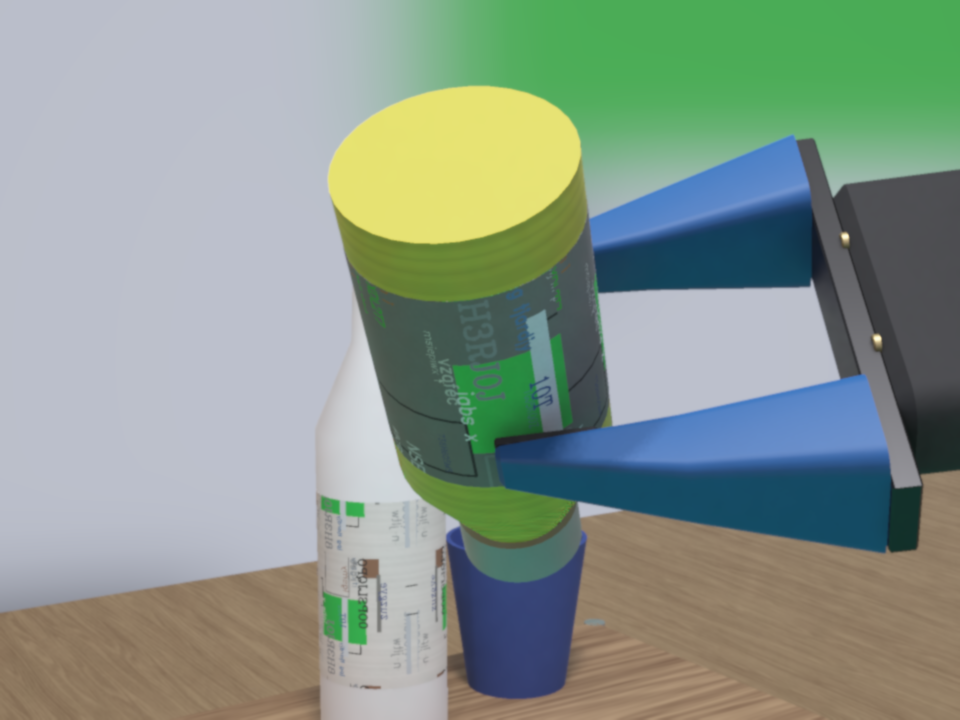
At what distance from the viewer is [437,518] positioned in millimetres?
918

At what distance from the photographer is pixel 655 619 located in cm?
414.2

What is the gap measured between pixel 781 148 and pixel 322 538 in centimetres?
58.4

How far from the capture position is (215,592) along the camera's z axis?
4.398m

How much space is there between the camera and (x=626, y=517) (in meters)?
5.199

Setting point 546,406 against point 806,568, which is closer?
point 546,406

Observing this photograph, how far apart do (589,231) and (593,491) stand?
0.178 ft

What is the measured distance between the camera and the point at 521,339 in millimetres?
321

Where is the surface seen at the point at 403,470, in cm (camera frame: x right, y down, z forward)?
(-1.8, 2.6, 36.8)

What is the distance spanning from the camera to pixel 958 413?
12.60 inches

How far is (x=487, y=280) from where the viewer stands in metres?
0.309

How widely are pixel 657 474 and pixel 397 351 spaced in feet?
0.194

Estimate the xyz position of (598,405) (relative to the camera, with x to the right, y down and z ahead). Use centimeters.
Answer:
(2.6, 1.0, 35.3)

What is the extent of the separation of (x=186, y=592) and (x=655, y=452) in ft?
13.813

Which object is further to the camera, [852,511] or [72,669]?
[72,669]

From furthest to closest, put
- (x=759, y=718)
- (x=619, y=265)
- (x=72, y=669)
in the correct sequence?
(x=72, y=669), (x=759, y=718), (x=619, y=265)

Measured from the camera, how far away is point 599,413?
1.164 ft

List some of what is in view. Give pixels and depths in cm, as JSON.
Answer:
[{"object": "bottle", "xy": [476, 303], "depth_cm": 31.2}]
